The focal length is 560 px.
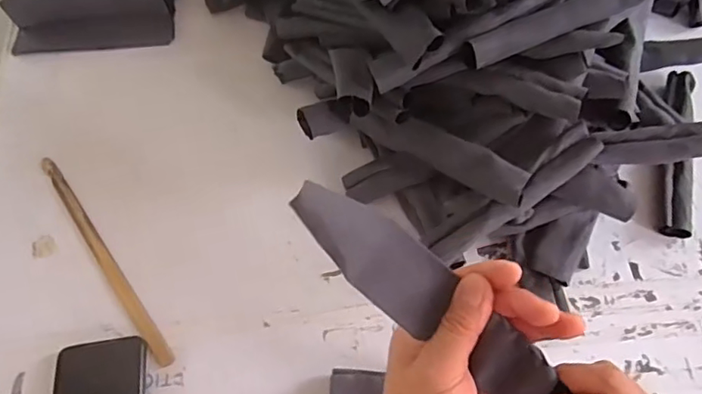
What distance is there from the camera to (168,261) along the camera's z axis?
56.3 cm

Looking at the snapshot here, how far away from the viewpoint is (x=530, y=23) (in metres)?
0.457

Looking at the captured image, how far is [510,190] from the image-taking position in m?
0.472

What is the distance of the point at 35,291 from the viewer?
0.556 metres

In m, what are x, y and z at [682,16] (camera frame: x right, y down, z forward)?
(0.390, -0.212, 0.648)

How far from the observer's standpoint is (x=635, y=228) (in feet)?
1.778

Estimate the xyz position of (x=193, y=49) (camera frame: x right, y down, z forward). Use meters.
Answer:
(-0.187, -0.176, 0.677)

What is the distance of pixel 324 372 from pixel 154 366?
0.508ft

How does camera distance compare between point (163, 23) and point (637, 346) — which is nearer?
point (637, 346)

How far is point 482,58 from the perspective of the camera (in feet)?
1.501

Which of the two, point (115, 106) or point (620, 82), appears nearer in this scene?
point (620, 82)

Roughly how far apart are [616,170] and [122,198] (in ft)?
1.679

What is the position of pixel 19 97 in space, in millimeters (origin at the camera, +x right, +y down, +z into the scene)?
(-377, -113, 653)

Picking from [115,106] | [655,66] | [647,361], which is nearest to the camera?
[647,361]

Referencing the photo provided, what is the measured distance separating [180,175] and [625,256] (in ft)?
1.520

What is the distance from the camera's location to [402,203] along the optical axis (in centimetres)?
56.2

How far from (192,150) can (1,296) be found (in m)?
0.231

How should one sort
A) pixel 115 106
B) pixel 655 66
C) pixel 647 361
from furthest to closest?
pixel 115 106 → pixel 655 66 → pixel 647 361

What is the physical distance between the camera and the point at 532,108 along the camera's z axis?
0.497m

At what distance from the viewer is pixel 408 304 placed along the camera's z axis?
1.020ft

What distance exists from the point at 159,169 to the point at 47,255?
0.455 ft

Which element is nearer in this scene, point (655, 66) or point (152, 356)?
point (152, 356)

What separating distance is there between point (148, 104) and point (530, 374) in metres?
0.514
